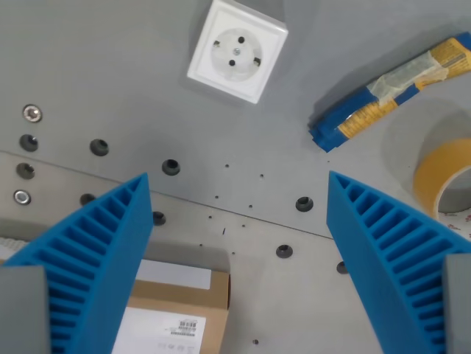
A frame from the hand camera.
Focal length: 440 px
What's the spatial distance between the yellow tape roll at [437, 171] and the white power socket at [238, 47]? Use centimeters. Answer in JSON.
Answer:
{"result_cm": 21.2}
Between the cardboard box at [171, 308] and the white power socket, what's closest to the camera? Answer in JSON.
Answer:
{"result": "white power socket"}
